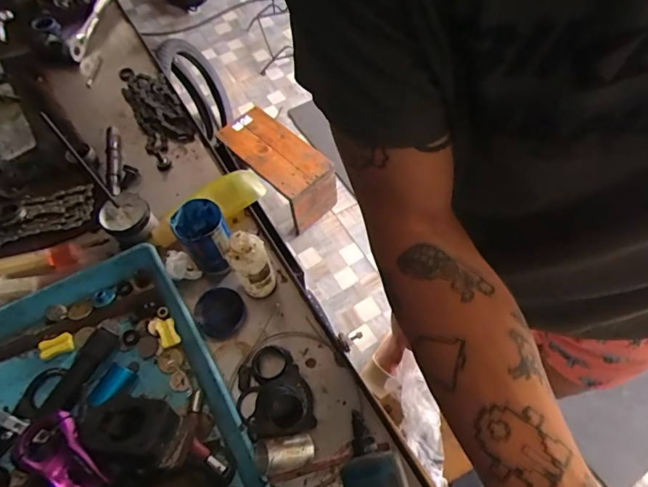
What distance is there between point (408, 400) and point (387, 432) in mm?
418

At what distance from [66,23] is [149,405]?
27.45 inches

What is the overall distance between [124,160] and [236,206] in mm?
190

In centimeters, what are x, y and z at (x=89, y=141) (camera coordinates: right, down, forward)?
(-32.8, -14.3, 62.9)

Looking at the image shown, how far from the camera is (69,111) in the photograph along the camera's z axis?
64.9 centimetres

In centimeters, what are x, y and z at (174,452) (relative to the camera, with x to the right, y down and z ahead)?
(-13.9, 19.5, 41.4)

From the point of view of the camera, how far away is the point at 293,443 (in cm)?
41.7

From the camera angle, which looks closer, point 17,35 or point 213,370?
point 213,370

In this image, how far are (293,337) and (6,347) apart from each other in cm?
30.4

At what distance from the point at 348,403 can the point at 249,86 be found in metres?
1.740

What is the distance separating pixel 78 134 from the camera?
24.93 inches

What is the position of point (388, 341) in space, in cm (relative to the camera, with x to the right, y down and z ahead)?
(20.4, 30.8, 135.4)

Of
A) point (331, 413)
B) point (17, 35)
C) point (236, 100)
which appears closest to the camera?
point (331, 413)

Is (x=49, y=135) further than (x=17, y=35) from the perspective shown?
No

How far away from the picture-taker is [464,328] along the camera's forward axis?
0.266 m

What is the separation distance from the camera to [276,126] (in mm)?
1565

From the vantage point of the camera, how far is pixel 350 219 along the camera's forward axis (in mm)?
1617

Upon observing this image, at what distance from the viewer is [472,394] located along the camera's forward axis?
24.9 cm

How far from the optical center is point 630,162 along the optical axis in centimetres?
24.9

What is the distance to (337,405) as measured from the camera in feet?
1.514

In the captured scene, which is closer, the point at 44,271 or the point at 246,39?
the point at 44,271

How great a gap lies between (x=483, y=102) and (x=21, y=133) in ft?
2.116

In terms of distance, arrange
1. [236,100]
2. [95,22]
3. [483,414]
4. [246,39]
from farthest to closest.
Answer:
[246,39] → [236,100] → [95,22] → [483,414]
